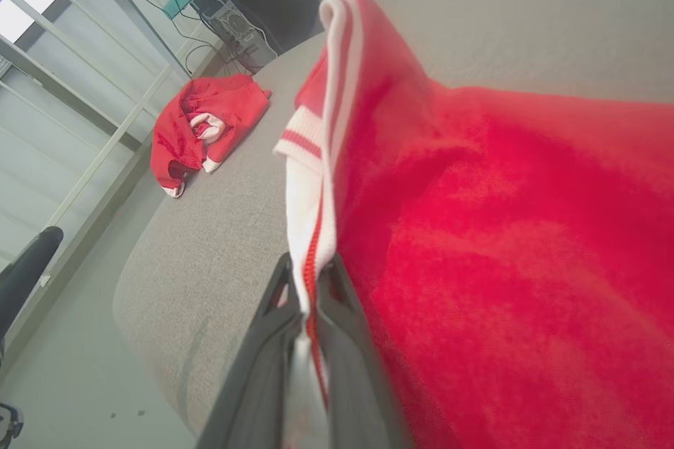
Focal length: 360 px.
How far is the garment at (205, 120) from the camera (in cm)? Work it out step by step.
Physical span ≈ 18.5 cm
Edge pixels: (156, 178), (245, 75)
Span in the image = √((245 - 156)² + (178 - 75)²) = 136 px
Distance from the camera = focal length × physical span / span in the image = 360 × 18.5 / 136 = 49.0 cm
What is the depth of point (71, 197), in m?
1.941
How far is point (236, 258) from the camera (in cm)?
29.5
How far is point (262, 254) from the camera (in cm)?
27.4
